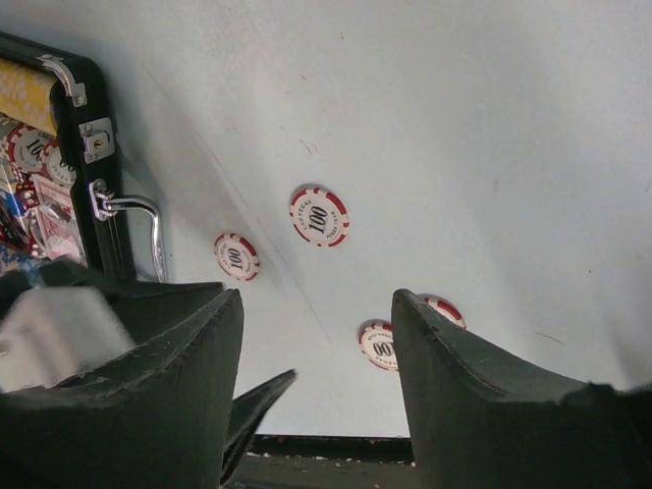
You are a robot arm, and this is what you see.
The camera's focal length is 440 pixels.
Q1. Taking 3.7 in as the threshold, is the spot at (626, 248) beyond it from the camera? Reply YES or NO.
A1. YES.

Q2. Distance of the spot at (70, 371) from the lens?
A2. Around 13.5 cm.

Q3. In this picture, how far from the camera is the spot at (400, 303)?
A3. Around 13.3 cm.

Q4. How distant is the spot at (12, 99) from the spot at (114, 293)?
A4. Around 16.5 cm.

